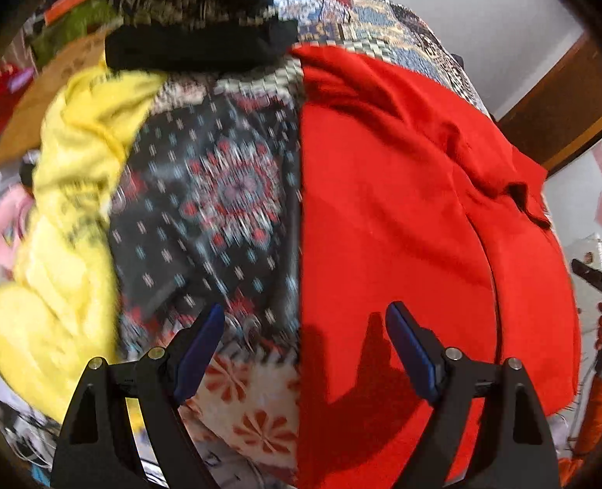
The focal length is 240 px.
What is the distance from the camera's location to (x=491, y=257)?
0.13m

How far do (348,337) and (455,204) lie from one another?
123 mm

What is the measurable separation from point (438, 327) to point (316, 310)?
0.07 meters

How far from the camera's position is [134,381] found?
5.6 centimetres

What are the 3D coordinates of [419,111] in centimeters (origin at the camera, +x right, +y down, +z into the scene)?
(11.1, -12.5, 17.9)

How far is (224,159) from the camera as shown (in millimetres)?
193

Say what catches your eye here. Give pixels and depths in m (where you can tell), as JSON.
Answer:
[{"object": "large red garment", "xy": [401, 225], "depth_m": 0.146}, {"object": "patchwork bedspread", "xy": [362, 24]}, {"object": "yellow garment", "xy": [72, 209]}]

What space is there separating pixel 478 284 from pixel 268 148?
0.663ft

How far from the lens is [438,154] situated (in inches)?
6.39

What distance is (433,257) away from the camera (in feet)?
0.44

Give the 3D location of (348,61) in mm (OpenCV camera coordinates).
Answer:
(48, -188, 187)

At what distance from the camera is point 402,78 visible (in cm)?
19.4

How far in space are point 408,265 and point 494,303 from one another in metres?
0.07

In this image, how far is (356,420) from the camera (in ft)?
0.34

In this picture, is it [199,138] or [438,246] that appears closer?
[438,246]

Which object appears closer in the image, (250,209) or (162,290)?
(162,290)

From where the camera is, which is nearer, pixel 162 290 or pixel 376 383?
pixel 376 383

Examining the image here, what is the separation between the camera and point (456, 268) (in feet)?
0.42
